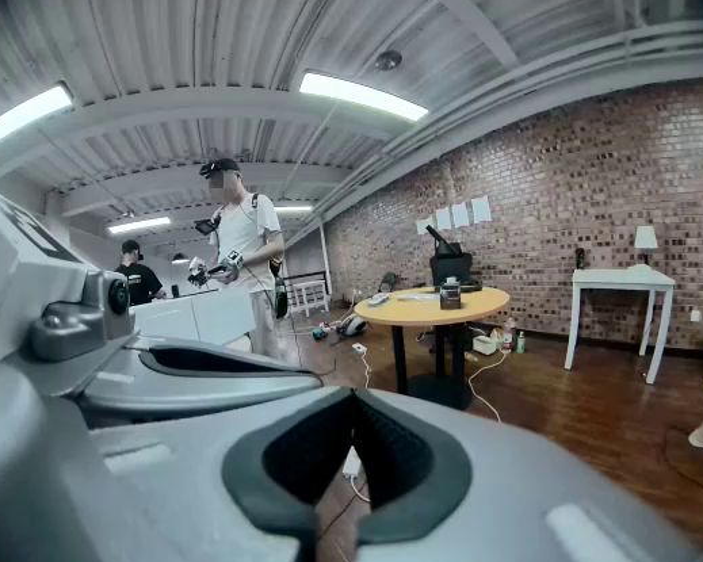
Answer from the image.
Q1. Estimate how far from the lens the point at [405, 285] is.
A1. Approx. 352.4 cm

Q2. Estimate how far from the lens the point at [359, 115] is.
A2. Approx. 221.3 cm

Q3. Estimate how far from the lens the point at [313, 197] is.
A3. Approx. 516.4 cm

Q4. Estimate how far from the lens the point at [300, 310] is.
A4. Approx. 499.7 cm

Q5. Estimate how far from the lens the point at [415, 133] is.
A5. Approx. 223.5 cm

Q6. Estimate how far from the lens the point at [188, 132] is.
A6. Approx. 184.6 cm

